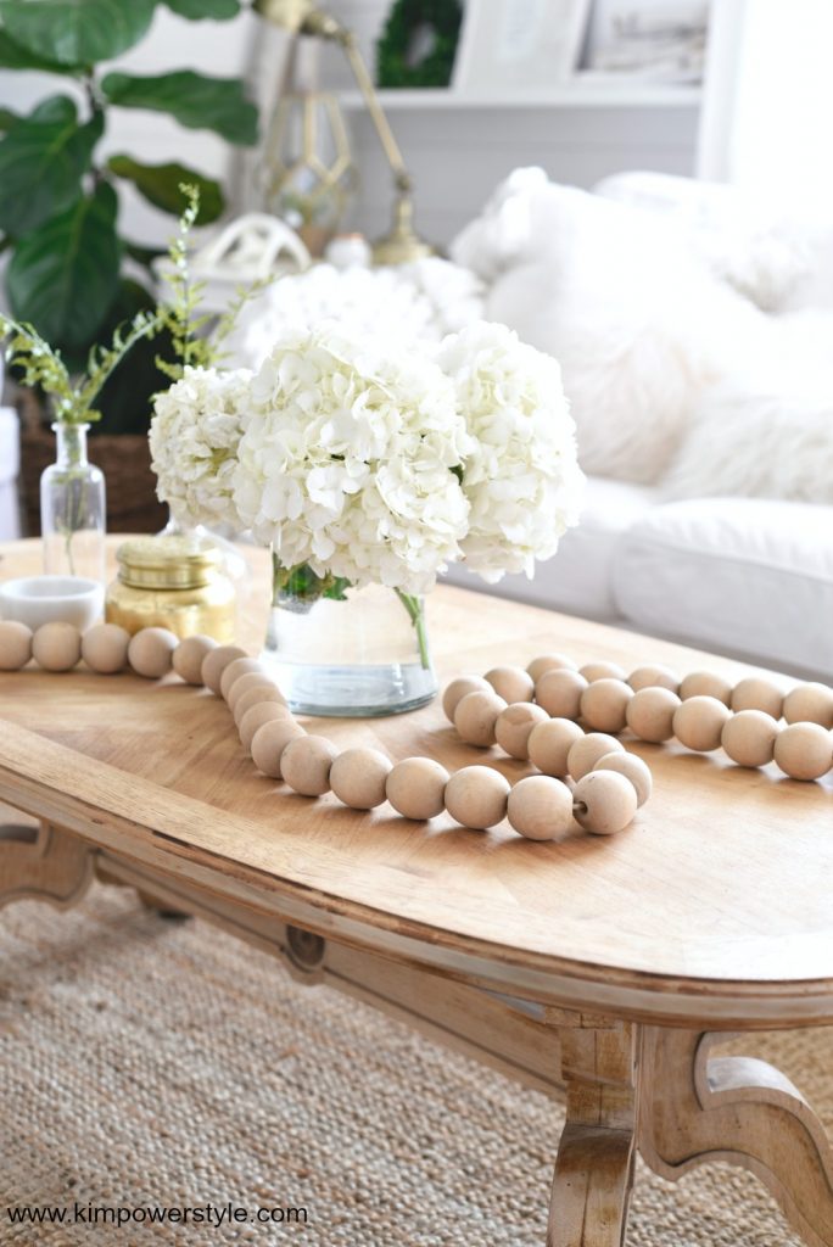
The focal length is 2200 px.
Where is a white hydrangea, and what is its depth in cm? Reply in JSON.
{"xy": [354, 460], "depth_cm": 155.4}
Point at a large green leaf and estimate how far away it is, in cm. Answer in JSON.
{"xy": [68, 270], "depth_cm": 309.8}
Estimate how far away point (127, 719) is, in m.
1.649
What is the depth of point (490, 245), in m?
2.676
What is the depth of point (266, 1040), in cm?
191.0
